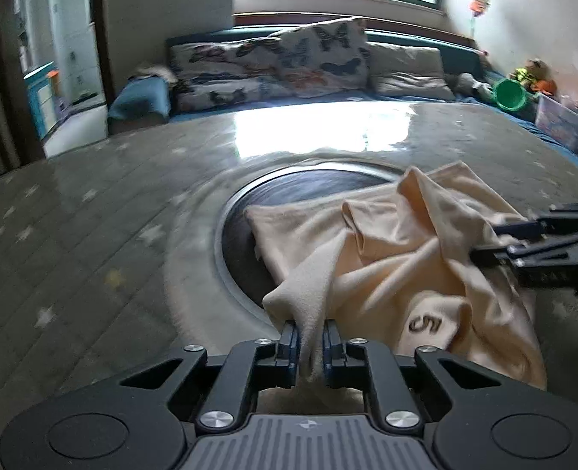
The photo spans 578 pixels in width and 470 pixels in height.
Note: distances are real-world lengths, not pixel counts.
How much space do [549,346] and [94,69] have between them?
463.5 cm

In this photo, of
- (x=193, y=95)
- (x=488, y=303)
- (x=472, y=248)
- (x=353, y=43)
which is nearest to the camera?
(x=488, y=303)

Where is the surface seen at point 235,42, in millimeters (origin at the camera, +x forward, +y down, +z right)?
(1515, -1063, -311)

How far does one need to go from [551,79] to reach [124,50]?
2872mm

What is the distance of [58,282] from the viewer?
0.777ft

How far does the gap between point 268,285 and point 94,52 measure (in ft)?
14.529

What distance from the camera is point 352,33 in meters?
1.604

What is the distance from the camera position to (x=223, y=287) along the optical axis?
244 mm

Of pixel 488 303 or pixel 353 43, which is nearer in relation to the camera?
pixel 488 303

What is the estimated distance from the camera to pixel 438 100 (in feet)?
5.545

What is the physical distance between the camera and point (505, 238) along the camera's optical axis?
0.241 m

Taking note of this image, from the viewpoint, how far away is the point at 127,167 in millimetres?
387

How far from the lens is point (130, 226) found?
0.968 feet

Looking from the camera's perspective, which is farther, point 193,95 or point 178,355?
point 193,95

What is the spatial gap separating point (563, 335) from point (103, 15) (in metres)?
2.219

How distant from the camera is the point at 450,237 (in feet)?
0.710

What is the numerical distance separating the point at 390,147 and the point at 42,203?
0.489 m

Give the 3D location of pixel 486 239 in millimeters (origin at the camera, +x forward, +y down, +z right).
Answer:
(222, 2, 160)

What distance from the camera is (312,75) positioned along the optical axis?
64.71 inches

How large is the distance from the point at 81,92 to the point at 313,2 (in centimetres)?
318.8

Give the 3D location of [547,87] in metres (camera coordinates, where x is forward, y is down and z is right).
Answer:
(1.505, -1.084, 1.793)

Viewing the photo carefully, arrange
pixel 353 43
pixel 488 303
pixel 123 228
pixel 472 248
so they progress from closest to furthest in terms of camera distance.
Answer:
1. pixel 488 303
2. pixel 472 248
3. pixel 123 228
4. pixel 353 43

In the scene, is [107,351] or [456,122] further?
[456,122]
